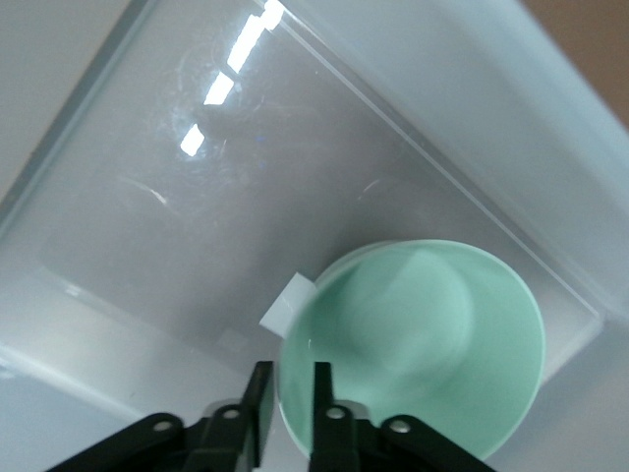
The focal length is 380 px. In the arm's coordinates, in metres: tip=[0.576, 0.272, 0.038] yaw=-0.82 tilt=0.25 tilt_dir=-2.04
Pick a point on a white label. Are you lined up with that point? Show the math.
White label: pixel (285, 304)
Where the gripper would land: (292, 369)
Offset right in the picture ≈ -0.002 m
Offset up in the picture ≈ 0.013 m
Picture right, in the arm's axes = (cos(yaw), sin(yaw)) = (cos(-0.82), sin(-0.82)) = (0.682, -0.731)
Picture up, in the arm's axes = (-sin(yaw), cos(yaw)) = (0.731, 0.682)
Move = offset right * picture right + offset up * picture up = -0.002 * (0.682, -0.731) + 0.013 * (0.731, 0.682) = (0.008, 0.010) m
New position = tip + move = (0.576, 0.272) + (0.008, 0.010) = (0.584, 0.282) m
Length of the move = sqrt(0.008^2 + 0.010^2) = 0.013 m
Lined up (within 0.02 m)? 0.013 < 0.02, so yes
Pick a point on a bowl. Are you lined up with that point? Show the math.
Bowl: pixel (423, 343)
Where the gripper would land: (292, 369)
Offset right in the picture ≈ 0.070 m
Offset up in the picture ≈ -0.008 m, after correcting for the viewing angle (in raw pixels, the point is above the landing spot)
Picture right, in the arm's axes = (cos(yaw), sin(yaw)) = (cos(-0.82), sin(-0.82)) = (0.682, -0.731)
Picture up, in the arm's axes = (-sin(yaw), cos(yaw)) = (0.731, 0.682)
Move = offset right * picture right + offset up * picture up = 0.070 * (0.682, -0.731) + (-0.008) * (0.731, 0.682) = (0.042, -0.057) m
New position = tip + move = (0.576, 0.272) + (0.042, -0.057) = (0.618, 0.215) m
Length of the move = sqrt(0.042^2 + (-0.057)^2) = 0.071 m
Lined up (within 0.02 m)? 0.071 >= 0.02, so no
